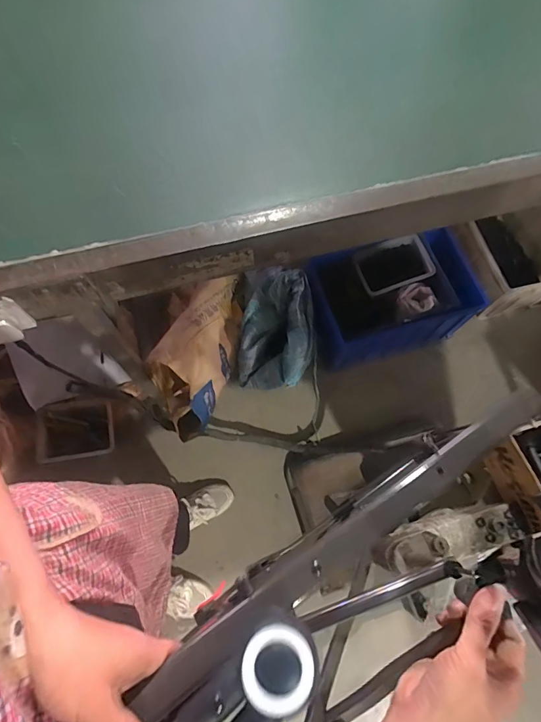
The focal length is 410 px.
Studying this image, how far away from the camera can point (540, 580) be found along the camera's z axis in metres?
0.208

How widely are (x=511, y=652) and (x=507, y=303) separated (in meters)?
1.382

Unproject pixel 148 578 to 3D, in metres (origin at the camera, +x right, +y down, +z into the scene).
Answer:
(-0.197, 0.349, 0.656)

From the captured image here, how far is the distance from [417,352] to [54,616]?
1.333 m

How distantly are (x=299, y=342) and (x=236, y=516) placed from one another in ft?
1.867

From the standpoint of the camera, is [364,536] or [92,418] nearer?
[364,536]

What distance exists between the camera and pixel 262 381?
1.257 m

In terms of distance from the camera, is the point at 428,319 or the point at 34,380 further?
the point at 428,319

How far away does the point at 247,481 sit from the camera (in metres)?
1.297

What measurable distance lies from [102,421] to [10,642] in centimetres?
110.7

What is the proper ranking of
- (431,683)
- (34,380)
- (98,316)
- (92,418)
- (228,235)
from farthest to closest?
1. (92,418)
2. (34,380)
3. (98,316)
4. (228,235)
5. (431,683)

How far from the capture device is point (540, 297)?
58.81 inches

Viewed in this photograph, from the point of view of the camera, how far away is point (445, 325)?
4.545 ft

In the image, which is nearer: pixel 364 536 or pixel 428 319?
pixel 364 536

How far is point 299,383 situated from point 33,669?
3.886ft

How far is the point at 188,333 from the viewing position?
1.094 m

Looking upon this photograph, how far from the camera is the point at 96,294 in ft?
2.229

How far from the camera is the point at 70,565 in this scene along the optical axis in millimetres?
419

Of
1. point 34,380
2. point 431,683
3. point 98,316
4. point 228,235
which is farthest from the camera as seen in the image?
point 34,380

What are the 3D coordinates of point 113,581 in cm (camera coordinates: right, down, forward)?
(-18.6, 26.0, 48.2)

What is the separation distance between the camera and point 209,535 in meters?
1.233

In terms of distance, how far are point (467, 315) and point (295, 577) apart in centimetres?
122.5

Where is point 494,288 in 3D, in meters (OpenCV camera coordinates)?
(0.767, -0.246, 1.397)
